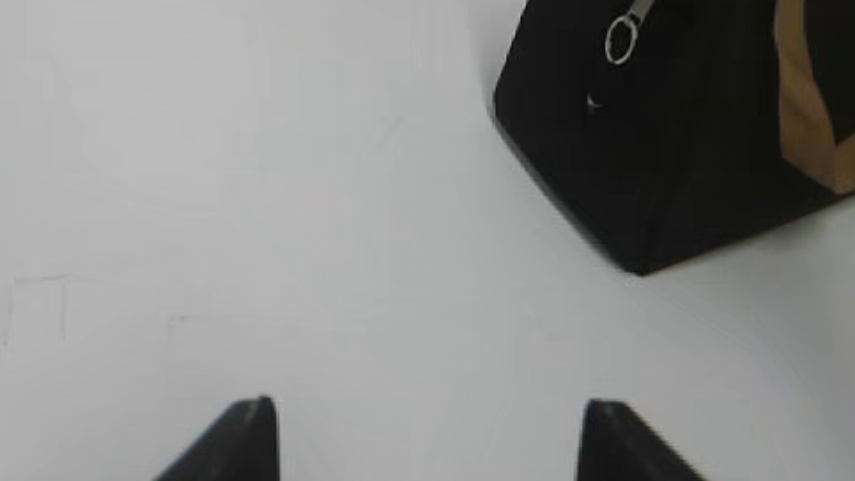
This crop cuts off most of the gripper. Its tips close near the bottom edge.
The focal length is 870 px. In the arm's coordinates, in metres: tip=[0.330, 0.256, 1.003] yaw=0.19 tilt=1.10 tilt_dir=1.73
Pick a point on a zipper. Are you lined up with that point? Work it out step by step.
Zipper: pixel (636, 15)
Where the gripper would land, going straight down: below the image
Offset right in the image ≈ 0.097 m
Offset up in the image ≈ 0.267 m
Image right, in the arm's axes = (cos(yaw), sin(yaw)) = (cos(0.19), sin(0.19)) = (0.982, 0.189)
Image up, in the arm's axes = (-sin(yaw), cos(yaw)) = (-0.189, 0.982)
Move = offset right · image right + offset up · image up = 0.097 · (0.982, 0.189) + 0.267 · (-0.189, 0.982) = (0.045, 0.281) m
Target = tip + move = (0.330, 0.256) + (0.045, 0.281) = (0.375, 0.537) m
Distance to move = √(0.045² + 0.281²) = 0.285 m
Lined up (within 0.02 m)? 0.285 ≥ 0.02, so no
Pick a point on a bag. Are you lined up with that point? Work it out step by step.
Bag: pixel (730, 62)
Where the gripper would land, going straight down: below the image
Offset right in the image ≈ 0.131 m
Offset up in the image ≈ 0.237 m
Image right, in the arm's axes = (cos(yaw), sin(yaw)) = (cos(0.19), sin(0.19)) = (0.982, 0.189)
Image up, in the arm's axes = (-sin(yaw), cos(yaw)) = (-0.189, 0.982)
Move = offset right · image right + offset up · image up = 0.131 · (0.982, 0.189) + 0.237 · (-0.189, 0.982) = (0.084, 0.257) m
Target = tip + move = (0.330, 0.256) + (0.084, 0.257) = (0.414, 0.513) m
Distance to move = √(0.084² + 0.257²) = 0.270 m
Lined up (within 0.02 m)? 0.270 ≥ 0.02, so no
